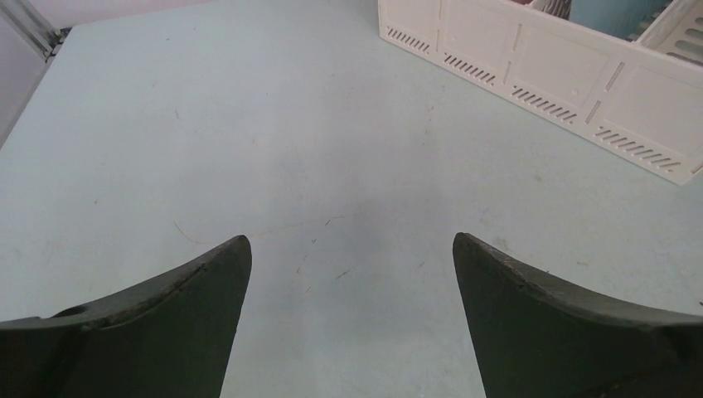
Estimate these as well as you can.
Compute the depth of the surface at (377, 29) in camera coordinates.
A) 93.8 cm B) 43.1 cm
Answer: B)
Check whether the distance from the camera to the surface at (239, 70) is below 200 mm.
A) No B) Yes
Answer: A)
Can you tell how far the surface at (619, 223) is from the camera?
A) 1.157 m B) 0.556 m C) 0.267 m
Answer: C)
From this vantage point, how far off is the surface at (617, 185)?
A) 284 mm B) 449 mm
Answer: A)
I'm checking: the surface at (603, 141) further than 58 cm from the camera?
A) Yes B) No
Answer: B)
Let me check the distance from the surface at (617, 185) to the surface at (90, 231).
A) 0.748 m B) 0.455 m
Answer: B)
